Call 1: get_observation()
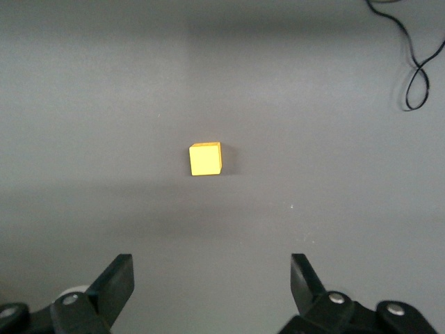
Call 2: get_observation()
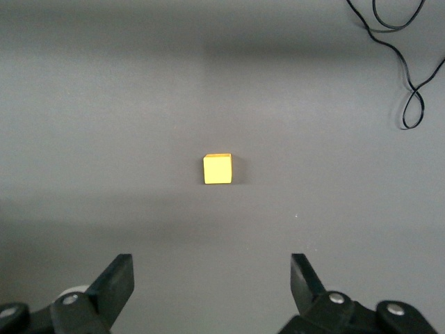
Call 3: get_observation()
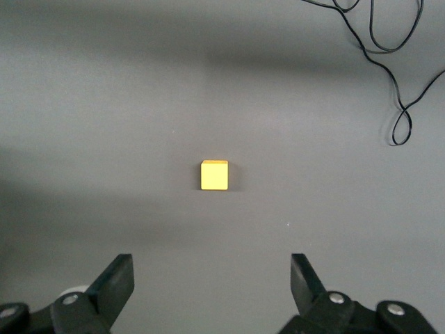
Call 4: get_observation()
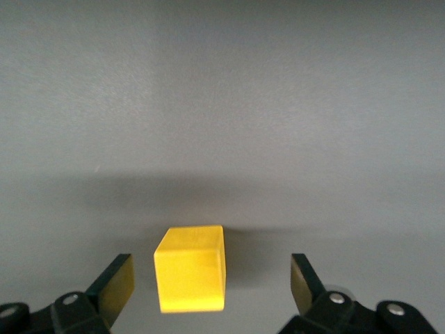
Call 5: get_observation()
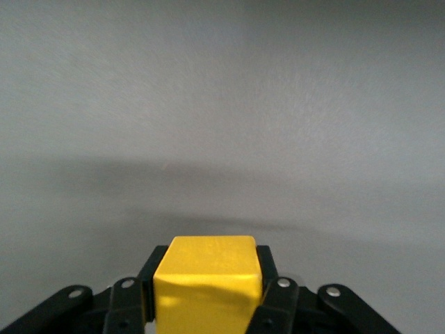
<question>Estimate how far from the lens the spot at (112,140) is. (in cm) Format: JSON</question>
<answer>{"answer_cm": 22.7}</answer>
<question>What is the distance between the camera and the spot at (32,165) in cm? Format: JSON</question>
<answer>{"answer_cm": 23.1}</answer>
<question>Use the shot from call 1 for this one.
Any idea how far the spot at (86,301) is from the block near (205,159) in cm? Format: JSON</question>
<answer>{"answer_cm": 36.7}</answer>
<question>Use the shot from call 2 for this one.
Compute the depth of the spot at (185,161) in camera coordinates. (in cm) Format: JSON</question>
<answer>{"answer_cm": 55.4}</answer>
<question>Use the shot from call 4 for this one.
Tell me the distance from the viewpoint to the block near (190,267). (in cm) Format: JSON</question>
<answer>{"answer_cm": 18.9}</answer>
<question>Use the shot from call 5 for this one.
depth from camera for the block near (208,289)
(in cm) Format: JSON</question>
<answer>{"answer_cm": 11.5}</answer>
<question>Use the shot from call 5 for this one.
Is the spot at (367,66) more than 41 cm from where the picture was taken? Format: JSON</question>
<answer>{"answer": false}</answer>
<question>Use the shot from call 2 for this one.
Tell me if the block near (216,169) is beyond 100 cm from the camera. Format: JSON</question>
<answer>{"answer": false}</answer>
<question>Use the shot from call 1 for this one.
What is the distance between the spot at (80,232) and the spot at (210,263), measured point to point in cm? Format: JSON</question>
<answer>{"answer_cm": 27.9}</answer>
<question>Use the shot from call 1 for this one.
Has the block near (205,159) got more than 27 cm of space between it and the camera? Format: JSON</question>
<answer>{"answer": true}</answer>
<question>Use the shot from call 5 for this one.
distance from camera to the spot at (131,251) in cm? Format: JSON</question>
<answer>{"answer_cm": 24.0}</answer>
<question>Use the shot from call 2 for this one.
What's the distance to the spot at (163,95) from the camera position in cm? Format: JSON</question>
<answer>{"answer_cm": 53.6}</answer>
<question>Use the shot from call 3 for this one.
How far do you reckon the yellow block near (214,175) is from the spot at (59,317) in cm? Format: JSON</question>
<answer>{"answer_cm": 41.7}</answer>
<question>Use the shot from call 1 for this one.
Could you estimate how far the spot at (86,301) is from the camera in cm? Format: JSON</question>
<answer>{"answer_cm": 10.5}</answer>
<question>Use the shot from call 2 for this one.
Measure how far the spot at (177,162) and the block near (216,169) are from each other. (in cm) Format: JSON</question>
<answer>{"answer_cm": 9.8}</answer>
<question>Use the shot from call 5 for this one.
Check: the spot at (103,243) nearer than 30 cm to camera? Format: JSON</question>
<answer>{"answer": true}</answer>
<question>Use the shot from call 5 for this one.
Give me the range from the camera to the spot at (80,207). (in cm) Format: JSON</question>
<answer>{"answer_cm": 23.6}</answer>
